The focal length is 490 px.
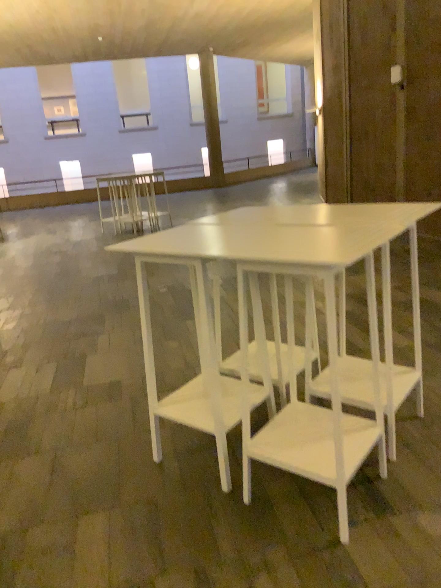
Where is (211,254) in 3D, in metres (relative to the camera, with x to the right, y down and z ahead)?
(-0.03, -0.13, 1.98)

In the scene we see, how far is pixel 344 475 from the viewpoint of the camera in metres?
1.91

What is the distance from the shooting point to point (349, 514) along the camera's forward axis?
209 cm

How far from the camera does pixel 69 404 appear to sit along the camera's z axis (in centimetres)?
329

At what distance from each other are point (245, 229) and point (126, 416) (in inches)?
59.3

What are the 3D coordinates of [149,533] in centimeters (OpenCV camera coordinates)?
(-30, 106, 210)

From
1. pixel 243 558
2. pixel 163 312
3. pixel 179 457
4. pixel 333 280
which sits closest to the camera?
pixel 333 280

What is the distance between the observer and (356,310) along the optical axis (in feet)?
14.5

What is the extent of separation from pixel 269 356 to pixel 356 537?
0.97 metres

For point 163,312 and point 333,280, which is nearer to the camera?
point 333,280

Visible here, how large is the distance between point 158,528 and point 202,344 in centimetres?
89

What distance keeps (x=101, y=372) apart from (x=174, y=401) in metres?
1.35

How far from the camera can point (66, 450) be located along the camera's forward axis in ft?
9.10

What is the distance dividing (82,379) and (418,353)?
2.34 metres

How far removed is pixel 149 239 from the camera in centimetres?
233

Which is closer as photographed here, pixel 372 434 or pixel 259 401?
pixel 372 434

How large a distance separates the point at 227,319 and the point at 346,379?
1.89 meters

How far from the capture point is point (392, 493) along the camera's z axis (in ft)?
7.18

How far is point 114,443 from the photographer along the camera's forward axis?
2.80 meters

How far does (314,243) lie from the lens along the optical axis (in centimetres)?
194

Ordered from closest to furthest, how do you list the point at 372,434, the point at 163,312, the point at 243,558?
the point at 243,558 → the point at 372,434 → the point at 163,312

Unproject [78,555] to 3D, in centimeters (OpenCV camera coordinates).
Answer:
(-58, 111, 201)

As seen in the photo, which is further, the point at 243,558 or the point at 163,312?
the point at 163,312
